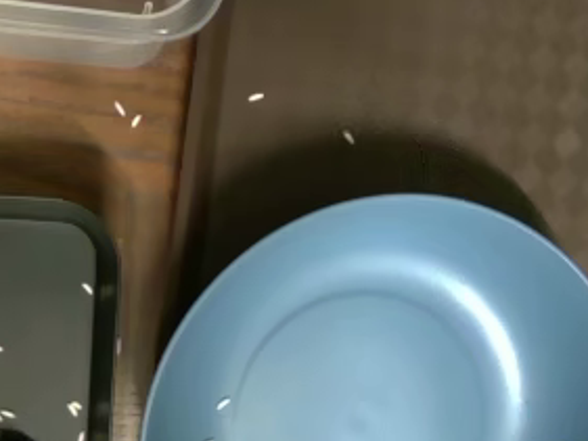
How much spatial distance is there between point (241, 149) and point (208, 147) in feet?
0.048

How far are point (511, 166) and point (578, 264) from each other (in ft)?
0.189

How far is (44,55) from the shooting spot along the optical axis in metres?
0.275

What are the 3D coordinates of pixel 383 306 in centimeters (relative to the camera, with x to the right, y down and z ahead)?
(3.9, 3.8, 31.1)

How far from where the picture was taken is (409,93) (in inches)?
12.40

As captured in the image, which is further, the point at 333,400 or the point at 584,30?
the point at 584,30

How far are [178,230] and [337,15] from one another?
4.62 inches

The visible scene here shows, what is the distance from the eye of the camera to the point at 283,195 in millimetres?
301

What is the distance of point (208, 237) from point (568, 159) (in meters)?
0.172

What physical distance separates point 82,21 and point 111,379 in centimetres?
15.8

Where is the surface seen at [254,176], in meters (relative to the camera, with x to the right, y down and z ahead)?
(-0.018, -0.019, 0.297)

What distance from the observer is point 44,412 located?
275 millimetres

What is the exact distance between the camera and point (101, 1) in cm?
28.0

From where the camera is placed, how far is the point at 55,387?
27.6 cm

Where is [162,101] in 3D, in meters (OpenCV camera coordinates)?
(-0.057, -0.051, 0.289)

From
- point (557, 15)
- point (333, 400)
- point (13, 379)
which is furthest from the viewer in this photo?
point (557, 15)

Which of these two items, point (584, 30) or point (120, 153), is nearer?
point (120, 153)

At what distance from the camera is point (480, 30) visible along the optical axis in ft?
1.062

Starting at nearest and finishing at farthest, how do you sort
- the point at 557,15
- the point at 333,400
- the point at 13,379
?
1. the point at 13,379
2. the point at 333,400
3. the point at 557,15

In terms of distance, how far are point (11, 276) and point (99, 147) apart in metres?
0.066

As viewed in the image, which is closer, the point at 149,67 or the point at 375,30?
the point at 149,67

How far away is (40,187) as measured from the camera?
27.6cm

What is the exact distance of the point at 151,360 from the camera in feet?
0.949
